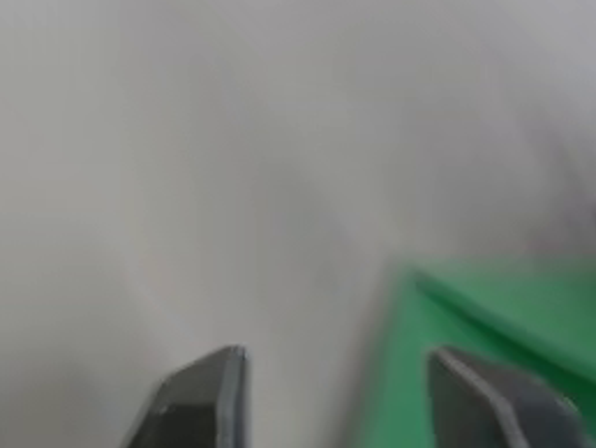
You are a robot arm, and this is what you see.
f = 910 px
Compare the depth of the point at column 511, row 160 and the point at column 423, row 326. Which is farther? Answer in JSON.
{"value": "point at column 511, row 160"}
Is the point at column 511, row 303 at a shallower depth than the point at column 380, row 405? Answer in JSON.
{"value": false}
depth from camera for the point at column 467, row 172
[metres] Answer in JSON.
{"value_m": 0.223}
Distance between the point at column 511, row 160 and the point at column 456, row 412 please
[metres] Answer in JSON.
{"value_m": 0.164}
